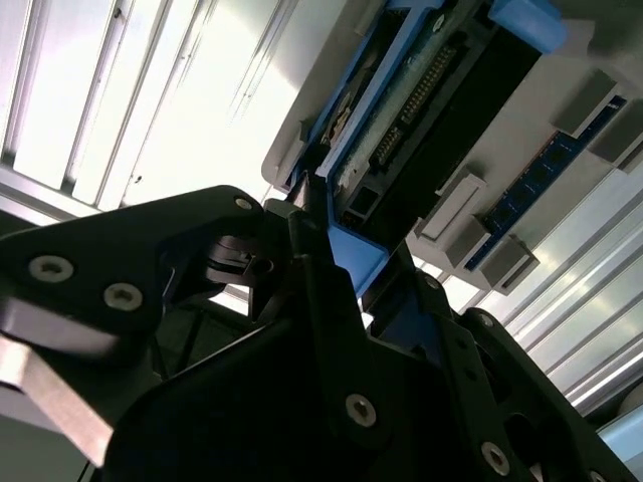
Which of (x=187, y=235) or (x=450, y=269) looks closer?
(x=187, y=235)

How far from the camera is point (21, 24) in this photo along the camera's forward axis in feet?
0.750

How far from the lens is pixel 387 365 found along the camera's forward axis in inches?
3.36

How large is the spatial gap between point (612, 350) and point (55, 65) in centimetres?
49.8

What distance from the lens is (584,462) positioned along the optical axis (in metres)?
0.079

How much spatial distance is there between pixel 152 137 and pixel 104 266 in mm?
219

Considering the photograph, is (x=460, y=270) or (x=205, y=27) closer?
(x=205, y=27)

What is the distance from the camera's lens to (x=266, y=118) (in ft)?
0.845

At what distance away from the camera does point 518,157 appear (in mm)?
264

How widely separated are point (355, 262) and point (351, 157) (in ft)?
0.130

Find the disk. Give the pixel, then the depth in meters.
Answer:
(422,95), 0.110 meters

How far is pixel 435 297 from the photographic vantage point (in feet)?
0.384

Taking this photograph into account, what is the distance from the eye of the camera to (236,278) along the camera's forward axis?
0.107 meters

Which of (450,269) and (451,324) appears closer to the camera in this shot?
(451,324)

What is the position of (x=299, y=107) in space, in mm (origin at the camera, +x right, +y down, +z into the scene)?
(-12, -83, 250)

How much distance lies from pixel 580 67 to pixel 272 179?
20.1 cm

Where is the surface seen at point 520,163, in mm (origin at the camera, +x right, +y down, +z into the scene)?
(135, -51, 266)

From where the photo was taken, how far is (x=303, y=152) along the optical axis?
0.734 feet
